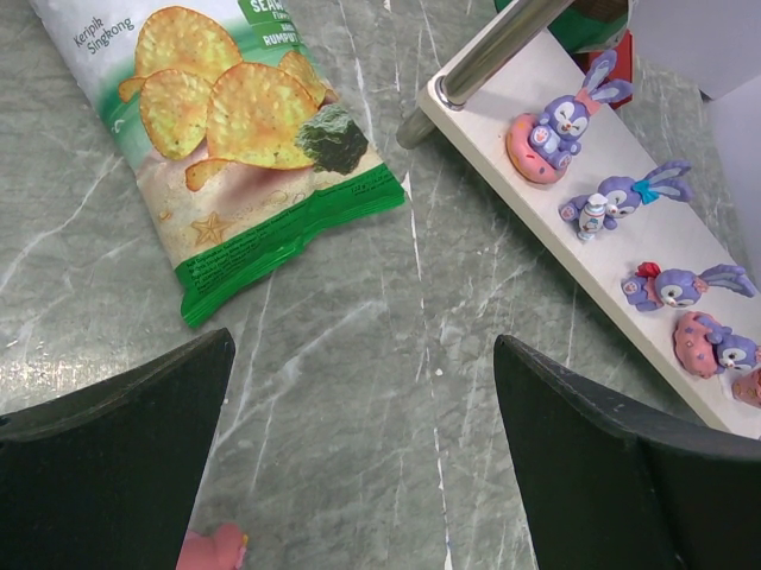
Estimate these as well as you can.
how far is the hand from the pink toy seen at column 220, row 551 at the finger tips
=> Approximately 15.6 cm
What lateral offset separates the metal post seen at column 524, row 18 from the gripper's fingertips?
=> Right 9.5 cm
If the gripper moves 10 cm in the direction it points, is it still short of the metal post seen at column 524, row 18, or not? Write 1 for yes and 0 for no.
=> 1
